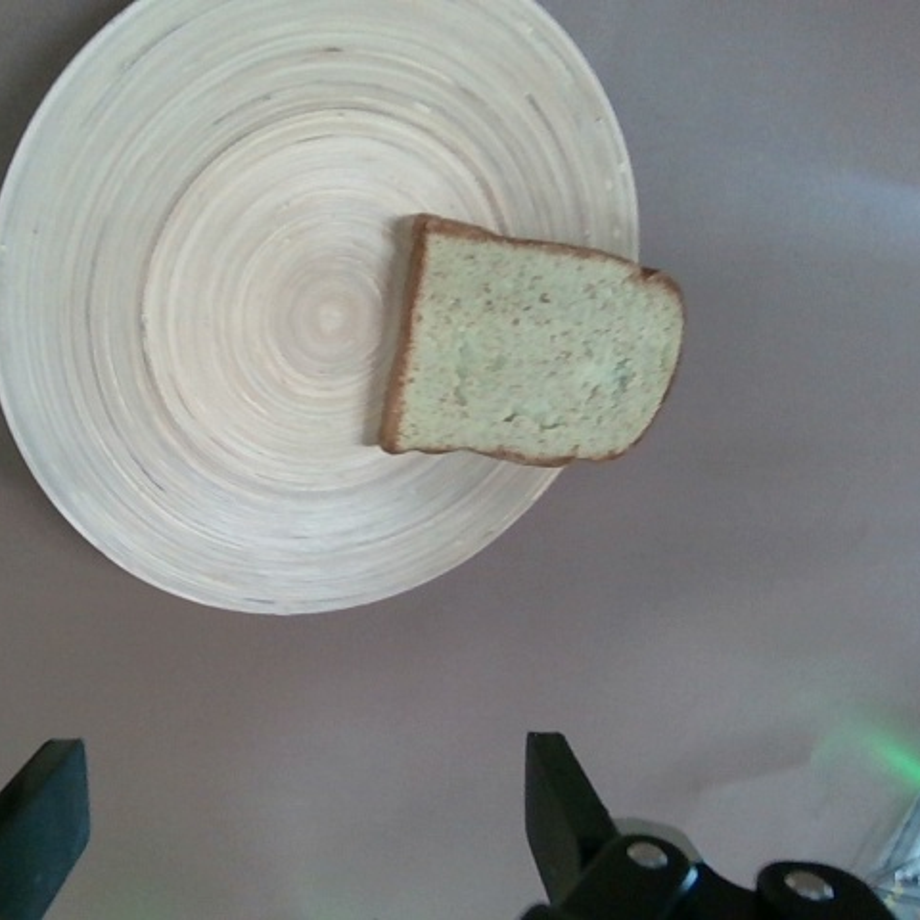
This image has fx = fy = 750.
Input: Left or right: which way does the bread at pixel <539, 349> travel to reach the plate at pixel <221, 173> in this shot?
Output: left
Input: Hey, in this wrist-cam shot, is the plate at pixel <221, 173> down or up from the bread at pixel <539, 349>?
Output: up
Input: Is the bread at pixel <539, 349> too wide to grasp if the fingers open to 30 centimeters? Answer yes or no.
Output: no
